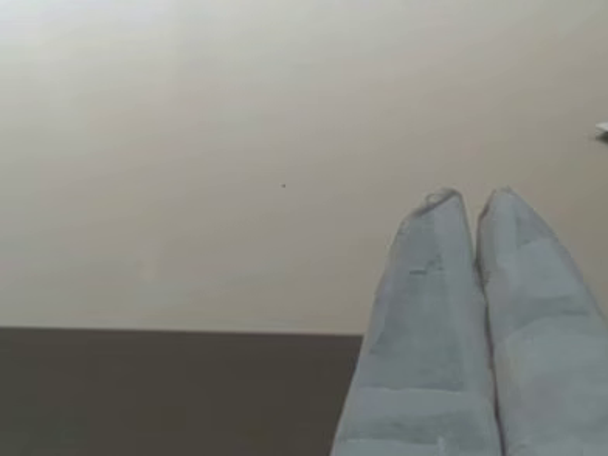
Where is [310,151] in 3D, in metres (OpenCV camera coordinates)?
(0.005, -0.036, 0.500)

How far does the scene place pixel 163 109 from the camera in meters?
0.537

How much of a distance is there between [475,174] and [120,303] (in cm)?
17.3

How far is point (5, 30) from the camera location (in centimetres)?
61.0

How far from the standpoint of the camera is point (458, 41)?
1.896ft

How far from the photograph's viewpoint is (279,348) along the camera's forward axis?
0.411 metres

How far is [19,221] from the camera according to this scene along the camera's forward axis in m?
0.472

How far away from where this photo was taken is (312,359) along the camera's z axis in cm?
41.2

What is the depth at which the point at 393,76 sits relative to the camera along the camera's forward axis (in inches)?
21.69

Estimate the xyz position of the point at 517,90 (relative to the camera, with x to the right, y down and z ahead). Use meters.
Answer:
(0.112, -0.071, 0.534)

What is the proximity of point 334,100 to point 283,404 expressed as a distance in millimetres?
177

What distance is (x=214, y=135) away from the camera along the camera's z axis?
0.514 metres

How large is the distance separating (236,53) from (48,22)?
0.390 feet

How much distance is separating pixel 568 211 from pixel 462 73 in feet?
0.415

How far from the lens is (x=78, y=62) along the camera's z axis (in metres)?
0.578

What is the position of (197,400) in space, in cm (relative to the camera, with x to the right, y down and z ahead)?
(-4.4, 7.3, 43.3)

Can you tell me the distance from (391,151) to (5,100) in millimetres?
207

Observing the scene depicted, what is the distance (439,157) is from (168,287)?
0.147m
